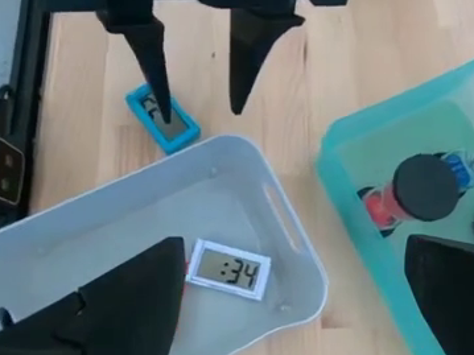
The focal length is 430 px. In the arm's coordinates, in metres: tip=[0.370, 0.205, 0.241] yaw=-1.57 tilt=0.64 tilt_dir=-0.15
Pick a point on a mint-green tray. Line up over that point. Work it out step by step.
Mint-green tray: pixel (431, 119)
Going straight down, the gripper lands at: (241, 286)
Gap right in the image ≈ 0.184 m
Gap up in the image ≈ 0.160 m
Image right, in the arm's axes = (cos(yaw), sin(yaw)) = (cos(-1.57), sin(-1.57)) = (0.001, -1.000)
Image up, in the arm's axes = (-sin(yaw), cos(yaw)) = (1.000, 0.001)
Move = gap right * image right + gap up * image up = 0.184 * (0.001, -1.000) + 0.160 * (1.000, 0.001) = (0.160, -0.184) m
New position = tip + move = (0.370, 0.205) + (0.160, -0.184) = (0.530, 0.021) m
Length of the move = sqrt(0.160^2 + (-0.184)^2) = 0.244 m
Lined up already (within 0.02 m)? 0.244 >= 0.02, so no
